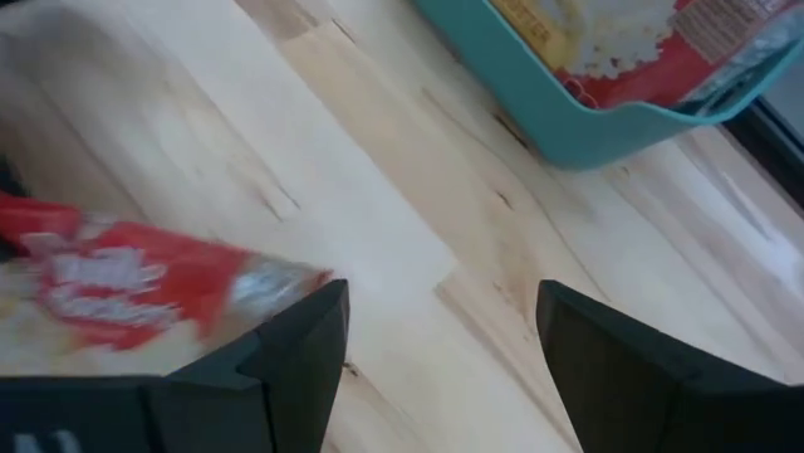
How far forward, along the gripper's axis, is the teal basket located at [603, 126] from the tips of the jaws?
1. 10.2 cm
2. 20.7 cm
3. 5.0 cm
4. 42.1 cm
1
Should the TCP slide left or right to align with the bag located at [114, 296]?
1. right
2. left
2
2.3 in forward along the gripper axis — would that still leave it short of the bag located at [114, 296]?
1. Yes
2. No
2
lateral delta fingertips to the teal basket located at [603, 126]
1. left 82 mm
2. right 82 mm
2
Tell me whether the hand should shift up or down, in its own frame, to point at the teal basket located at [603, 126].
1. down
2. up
2
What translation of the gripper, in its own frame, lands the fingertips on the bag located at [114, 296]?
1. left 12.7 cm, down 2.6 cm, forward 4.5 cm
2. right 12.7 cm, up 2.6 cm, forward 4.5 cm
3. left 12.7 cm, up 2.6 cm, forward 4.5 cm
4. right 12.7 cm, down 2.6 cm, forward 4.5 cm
1
